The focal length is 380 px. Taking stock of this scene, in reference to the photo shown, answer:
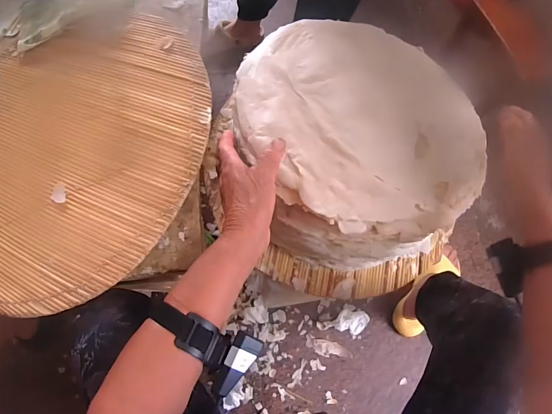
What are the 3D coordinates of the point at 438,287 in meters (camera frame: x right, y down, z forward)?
(0.303, 0.155, 0.657)

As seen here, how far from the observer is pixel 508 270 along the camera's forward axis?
371 mm

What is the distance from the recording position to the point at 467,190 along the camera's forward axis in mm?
455

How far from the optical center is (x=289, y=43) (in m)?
0.501

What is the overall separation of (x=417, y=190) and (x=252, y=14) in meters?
0.789

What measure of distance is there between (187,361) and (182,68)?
1.087ft

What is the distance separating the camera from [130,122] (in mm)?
411

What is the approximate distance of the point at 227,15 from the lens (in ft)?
3.564

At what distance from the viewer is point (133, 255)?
36.3cm

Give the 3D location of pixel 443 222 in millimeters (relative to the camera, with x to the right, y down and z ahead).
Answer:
(209, 19, 442)

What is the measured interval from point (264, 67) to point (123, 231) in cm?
26.9

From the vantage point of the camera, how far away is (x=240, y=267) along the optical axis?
35.4 centimetres

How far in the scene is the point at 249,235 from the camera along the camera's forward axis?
0.360 m

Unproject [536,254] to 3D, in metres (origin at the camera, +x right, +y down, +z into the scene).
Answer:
(0.276, 0.052, 0.335)

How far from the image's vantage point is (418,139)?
1.536 feet
